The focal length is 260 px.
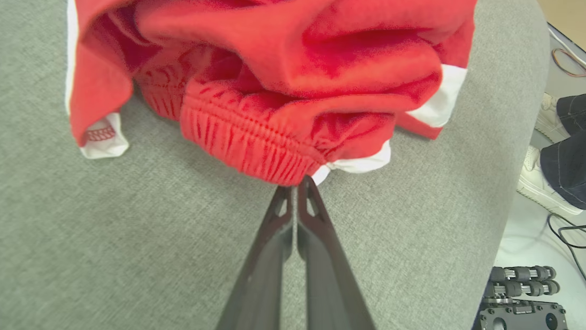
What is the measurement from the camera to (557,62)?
0.877m

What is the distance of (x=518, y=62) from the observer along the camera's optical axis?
0.826ft

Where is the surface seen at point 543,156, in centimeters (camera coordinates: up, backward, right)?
(2.0, -59.7, 59.2)

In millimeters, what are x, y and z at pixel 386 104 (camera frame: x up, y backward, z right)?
(22, -93, 33)

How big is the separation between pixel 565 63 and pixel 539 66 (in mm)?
979

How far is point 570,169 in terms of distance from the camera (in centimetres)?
54.6

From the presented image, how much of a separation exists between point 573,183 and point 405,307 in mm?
682

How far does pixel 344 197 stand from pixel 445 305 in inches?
3.62

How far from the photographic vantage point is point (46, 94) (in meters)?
0.125

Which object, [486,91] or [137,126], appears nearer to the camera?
[137,126]

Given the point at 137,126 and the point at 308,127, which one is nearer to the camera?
the point at 308,127

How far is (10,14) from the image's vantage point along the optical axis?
13.0cm

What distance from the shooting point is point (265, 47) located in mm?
66

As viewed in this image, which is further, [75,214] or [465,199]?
[465,199]

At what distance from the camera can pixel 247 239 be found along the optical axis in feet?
0.412

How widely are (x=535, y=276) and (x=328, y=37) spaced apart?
42.7 centimetres

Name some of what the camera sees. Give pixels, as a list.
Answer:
- white hem [363,163]

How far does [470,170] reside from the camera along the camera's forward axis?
191mm
